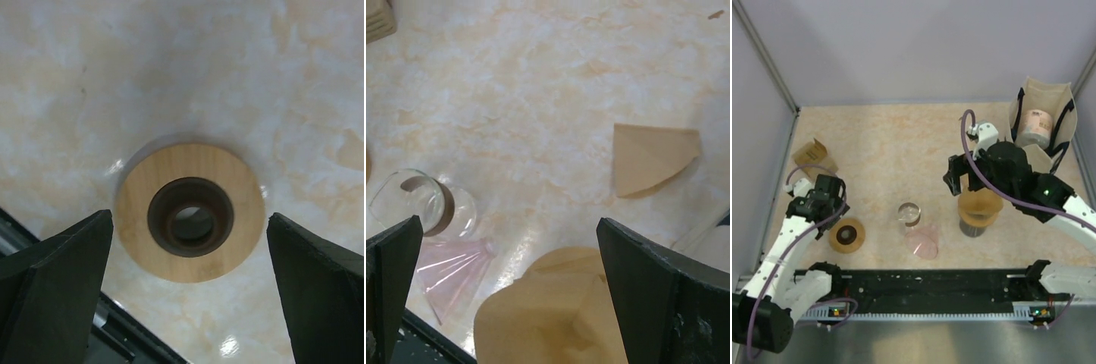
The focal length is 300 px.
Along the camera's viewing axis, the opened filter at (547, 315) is 22cm out.
